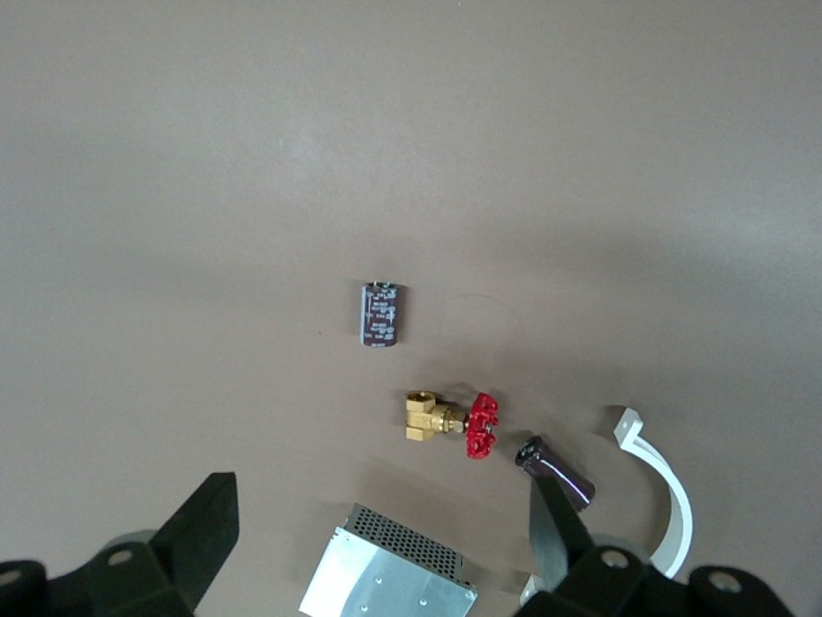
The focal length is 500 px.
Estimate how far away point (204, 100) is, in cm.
38.8
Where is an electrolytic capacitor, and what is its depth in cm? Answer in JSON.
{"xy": [380, 315], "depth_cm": 38.0}
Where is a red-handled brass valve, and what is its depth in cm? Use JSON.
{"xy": [448, 422], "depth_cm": 39.2}
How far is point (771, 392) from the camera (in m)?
0.378
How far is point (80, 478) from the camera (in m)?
0.483
